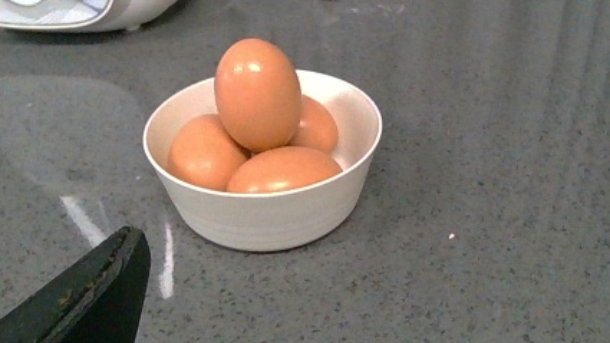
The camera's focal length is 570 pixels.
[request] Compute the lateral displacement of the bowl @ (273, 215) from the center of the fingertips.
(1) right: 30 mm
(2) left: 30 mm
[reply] 2
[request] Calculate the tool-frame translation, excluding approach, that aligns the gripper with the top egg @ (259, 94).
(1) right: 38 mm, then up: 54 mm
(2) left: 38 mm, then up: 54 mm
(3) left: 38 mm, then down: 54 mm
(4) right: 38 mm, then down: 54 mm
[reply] 3
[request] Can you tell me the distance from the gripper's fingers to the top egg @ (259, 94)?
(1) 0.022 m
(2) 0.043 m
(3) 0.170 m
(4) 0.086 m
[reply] 3
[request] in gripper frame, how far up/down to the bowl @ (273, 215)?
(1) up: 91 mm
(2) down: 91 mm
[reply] 2
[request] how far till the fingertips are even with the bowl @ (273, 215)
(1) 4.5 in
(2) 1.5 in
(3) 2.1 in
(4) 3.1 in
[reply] 1
